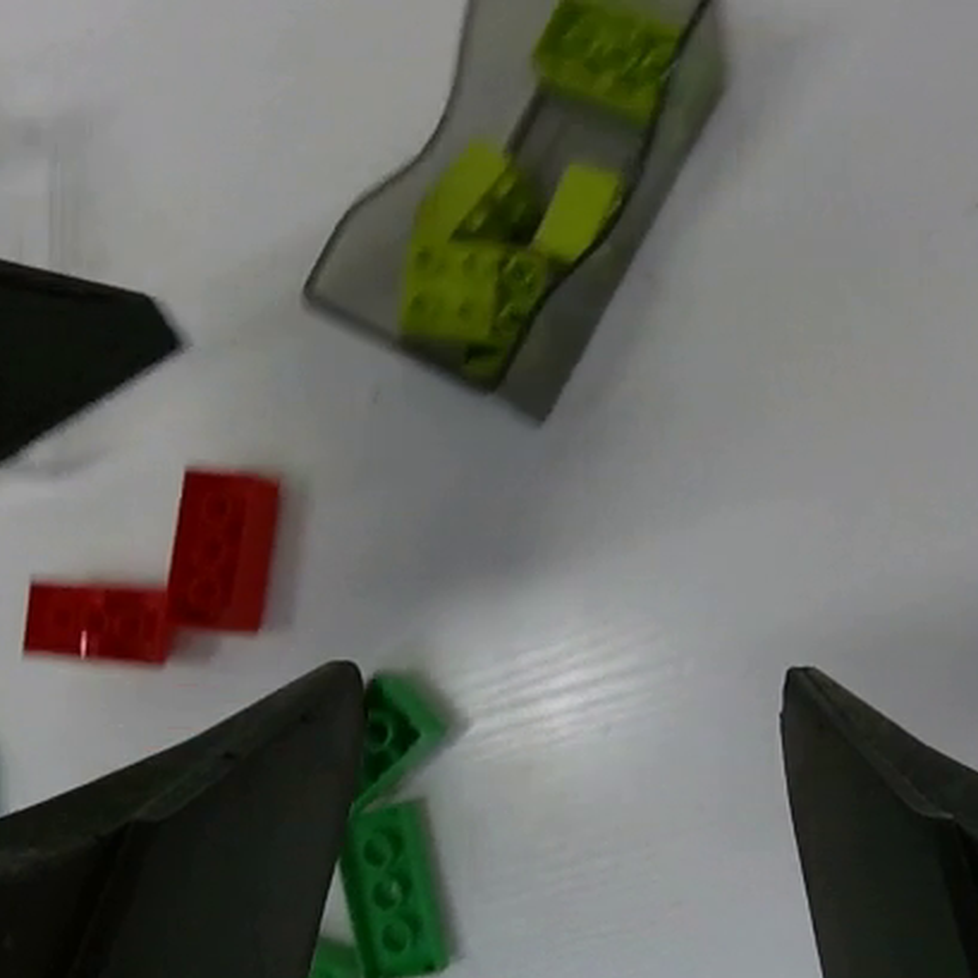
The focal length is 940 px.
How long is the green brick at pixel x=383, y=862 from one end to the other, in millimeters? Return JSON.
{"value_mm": 62}
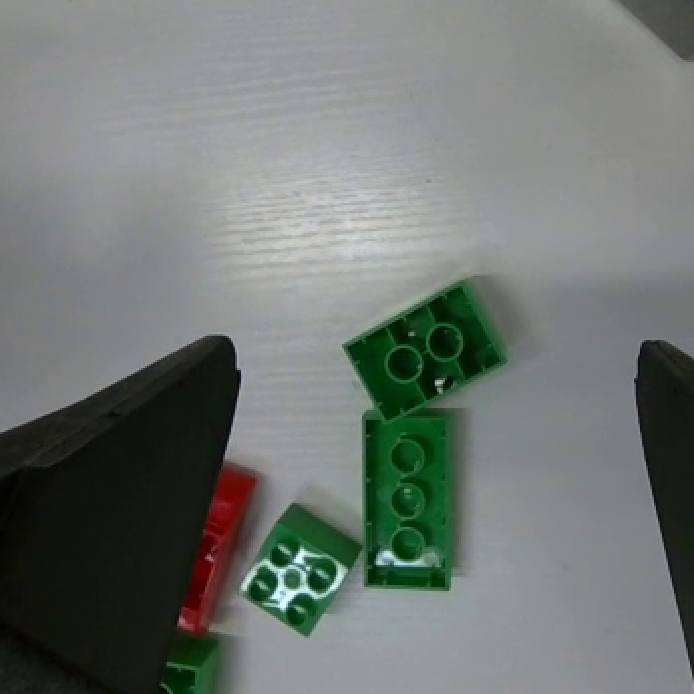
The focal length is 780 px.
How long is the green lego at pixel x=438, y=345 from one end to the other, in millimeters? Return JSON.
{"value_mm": 48}
